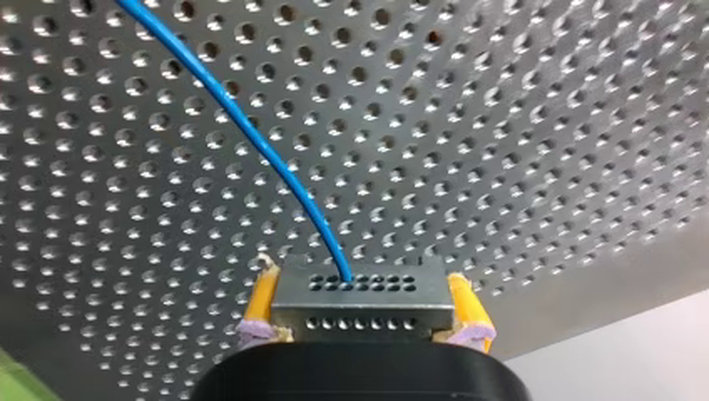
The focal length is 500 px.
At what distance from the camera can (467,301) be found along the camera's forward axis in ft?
0.401

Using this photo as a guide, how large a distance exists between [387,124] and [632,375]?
0.293 meters

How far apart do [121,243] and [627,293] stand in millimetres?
327

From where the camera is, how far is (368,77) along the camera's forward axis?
0.253 meters

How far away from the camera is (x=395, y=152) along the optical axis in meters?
0.275

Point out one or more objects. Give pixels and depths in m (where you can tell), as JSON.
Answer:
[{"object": "small metal connector", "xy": [360, 306], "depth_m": 0.112}, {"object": "blue cable", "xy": [243, 117]}]

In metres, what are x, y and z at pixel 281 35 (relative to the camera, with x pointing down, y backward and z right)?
(-0.085, -0.239, -0.035)

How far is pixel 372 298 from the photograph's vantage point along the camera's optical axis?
114mm

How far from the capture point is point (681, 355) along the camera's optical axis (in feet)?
1.264

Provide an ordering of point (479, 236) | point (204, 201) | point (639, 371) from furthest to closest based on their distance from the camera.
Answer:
point (639, 371), point (479, 236), point (204, 201)

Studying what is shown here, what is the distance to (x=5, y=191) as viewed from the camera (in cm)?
26.8

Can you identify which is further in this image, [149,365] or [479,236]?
[149,365]

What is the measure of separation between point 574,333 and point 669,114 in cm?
16.4

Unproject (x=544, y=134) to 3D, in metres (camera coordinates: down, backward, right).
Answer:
(-0.044, -0.277, 0.103)

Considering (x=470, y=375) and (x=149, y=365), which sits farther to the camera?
(x=149, y=365)

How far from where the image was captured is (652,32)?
25.3 centimetres

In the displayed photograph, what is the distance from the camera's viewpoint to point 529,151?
0.924 feet

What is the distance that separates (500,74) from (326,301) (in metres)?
0.189
